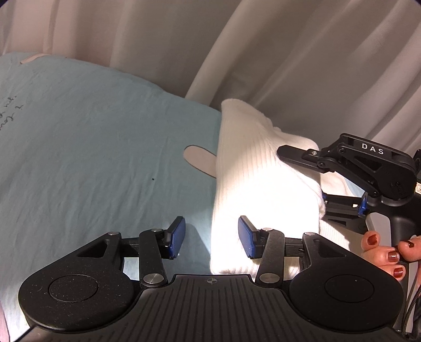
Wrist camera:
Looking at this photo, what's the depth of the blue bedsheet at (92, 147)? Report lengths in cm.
about 17.6cm
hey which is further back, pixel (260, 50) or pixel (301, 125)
pixel (301, 125)
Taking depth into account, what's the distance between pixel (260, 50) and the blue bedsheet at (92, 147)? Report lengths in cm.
about 32.5cm
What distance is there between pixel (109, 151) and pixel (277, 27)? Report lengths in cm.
about 34.3cm
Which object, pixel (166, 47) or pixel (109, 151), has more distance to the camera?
pixel (166, 47)
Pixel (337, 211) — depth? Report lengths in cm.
about 17.3cm
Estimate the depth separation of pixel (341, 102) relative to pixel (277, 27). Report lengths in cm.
about 10.1cm
